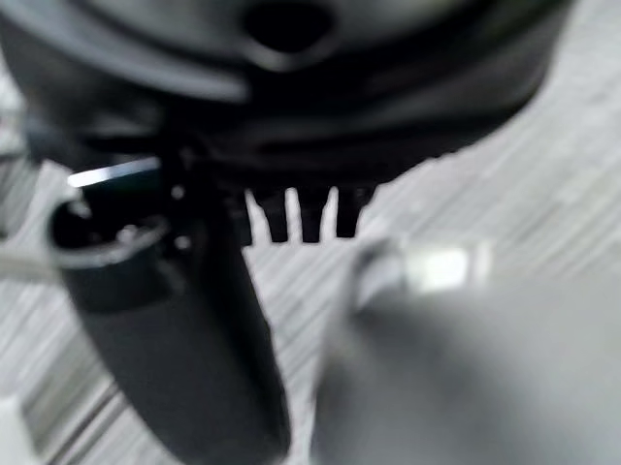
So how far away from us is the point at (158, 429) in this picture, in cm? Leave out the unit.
6.5
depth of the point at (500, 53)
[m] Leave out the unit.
0.054
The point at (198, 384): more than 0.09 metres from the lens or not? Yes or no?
no
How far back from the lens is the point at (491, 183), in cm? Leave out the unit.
60.5
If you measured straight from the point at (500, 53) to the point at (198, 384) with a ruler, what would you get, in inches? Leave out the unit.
3.5
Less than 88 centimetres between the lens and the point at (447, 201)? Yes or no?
yes
